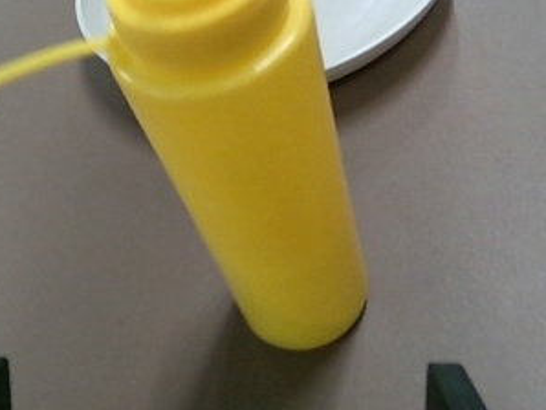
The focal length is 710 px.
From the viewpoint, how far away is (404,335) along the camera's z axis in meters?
0.247

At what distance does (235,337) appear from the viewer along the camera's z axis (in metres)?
0.260

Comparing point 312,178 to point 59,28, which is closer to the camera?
point 312,178

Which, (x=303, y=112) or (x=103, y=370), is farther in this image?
(x=103, y=370)

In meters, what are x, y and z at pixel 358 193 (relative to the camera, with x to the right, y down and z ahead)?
(0.034, -0.005, 0.283)

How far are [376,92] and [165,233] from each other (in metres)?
0.110

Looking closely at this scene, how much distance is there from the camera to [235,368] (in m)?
0.254

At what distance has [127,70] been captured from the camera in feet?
0.487

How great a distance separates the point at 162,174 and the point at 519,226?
149 mm

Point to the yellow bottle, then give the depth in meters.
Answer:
(240, 154), 0.161 meters

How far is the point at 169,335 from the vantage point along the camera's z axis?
266 mm

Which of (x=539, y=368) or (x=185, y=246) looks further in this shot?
(x=185, y=246)

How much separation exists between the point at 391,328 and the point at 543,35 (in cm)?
15.4

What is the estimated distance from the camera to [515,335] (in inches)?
9.42

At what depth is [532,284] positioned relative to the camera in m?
0.248

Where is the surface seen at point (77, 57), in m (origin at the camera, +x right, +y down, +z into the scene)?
(-0.101, -0.076, 0.361)

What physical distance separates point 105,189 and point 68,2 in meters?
0.147

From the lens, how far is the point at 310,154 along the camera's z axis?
0.567ft
